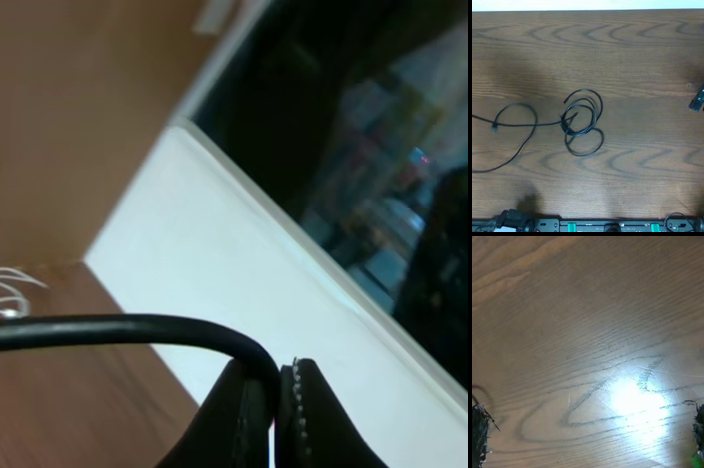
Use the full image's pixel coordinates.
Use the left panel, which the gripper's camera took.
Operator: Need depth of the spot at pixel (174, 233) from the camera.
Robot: 32.0in
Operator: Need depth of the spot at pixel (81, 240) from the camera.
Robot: 34.6in
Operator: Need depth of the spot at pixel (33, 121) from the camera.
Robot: 24.1in
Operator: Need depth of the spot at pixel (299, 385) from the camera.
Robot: 3.1in
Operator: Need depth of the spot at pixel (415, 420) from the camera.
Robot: 24.1in
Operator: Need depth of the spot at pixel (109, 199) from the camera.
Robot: 33.3in
